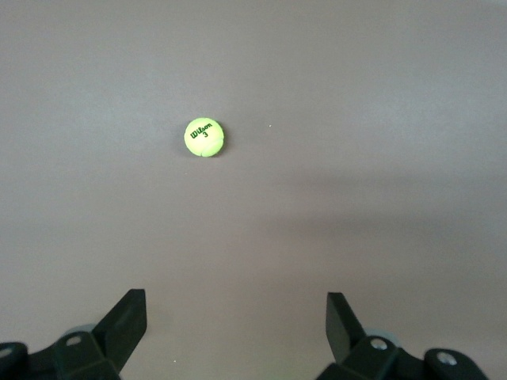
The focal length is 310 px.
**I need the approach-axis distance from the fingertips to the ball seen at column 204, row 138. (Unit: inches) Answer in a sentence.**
The remaining forward travel before the fingers are even with the ball seen at column 204, row 138 is 14.5 in.

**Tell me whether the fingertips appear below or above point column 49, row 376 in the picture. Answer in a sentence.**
In the picture, the fingertips are above point column 49, row 376.

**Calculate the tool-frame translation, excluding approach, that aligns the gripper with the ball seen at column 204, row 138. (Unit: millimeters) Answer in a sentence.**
The sideways and vertical offset from the gripper's axis to the ball seen at column 204, row 138 is 77 mm left and 124 mm up.

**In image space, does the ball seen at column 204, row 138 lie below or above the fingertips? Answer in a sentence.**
The ball seen at column 204, row 138 appears above the fingertips in the camera image.

